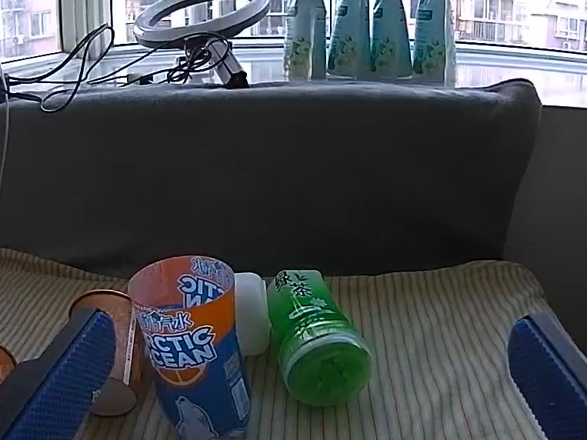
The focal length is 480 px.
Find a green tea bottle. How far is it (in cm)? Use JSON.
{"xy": [318, 335], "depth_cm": 31.8}
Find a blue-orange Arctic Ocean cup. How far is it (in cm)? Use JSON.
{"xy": [195, 351], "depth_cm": 25.9}
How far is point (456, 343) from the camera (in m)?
0.39
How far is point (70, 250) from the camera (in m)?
0.53
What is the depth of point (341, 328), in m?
0.33
